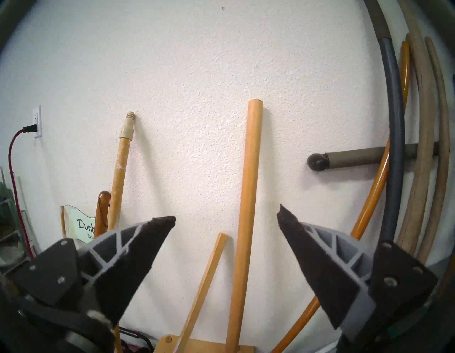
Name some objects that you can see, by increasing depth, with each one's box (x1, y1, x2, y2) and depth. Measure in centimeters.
brown curved wooden stick: [271, 41, 410, 353], 29.5 cm
wooden stick: [350, 41, 410, 240], 29.5 cm
wooden stick: [271, 296, 320, 353], 32.0 cm
grey rod black knob: [307, 142, 439, 171], 32.2 cm
wooden stick: [226, 99, 263, 353], 34.1 cm
wooden stick: [107, 112, 135, 353], 38.6 cm
wooden stick: [174, 233, 228, 353], 40.5 cm
wooden stick: [94, 191, 111, 238], 43.5 cm
white paper sign: [65, 205, 95, 243], 53.2 cm

